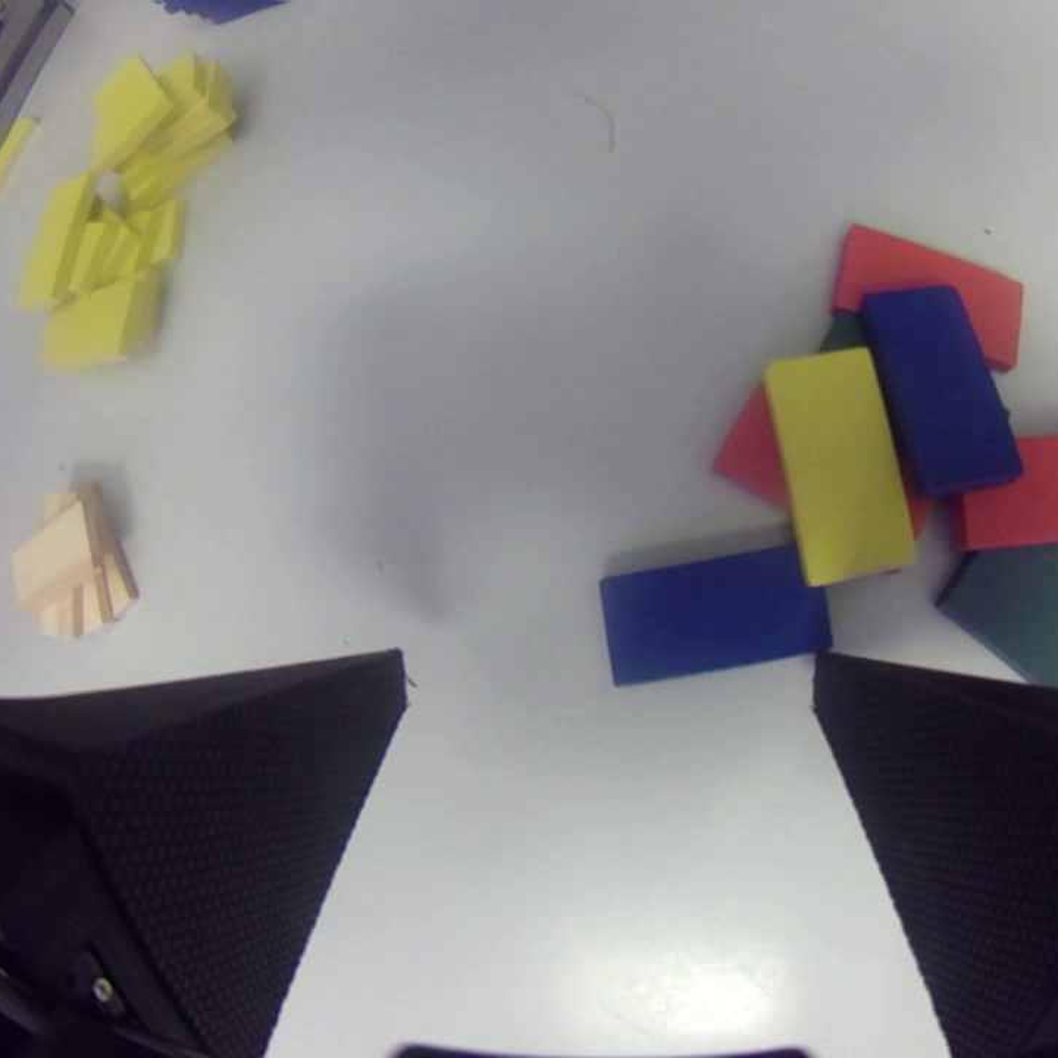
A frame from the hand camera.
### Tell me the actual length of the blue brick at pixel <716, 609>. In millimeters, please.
42 millimeters, roughly.

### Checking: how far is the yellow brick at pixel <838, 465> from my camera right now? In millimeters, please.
Depth: 118 millimeters.

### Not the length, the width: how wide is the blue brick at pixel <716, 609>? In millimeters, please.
21 millimeters

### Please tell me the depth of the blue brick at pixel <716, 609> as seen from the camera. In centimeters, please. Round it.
Somewhere near 12 centimeters.

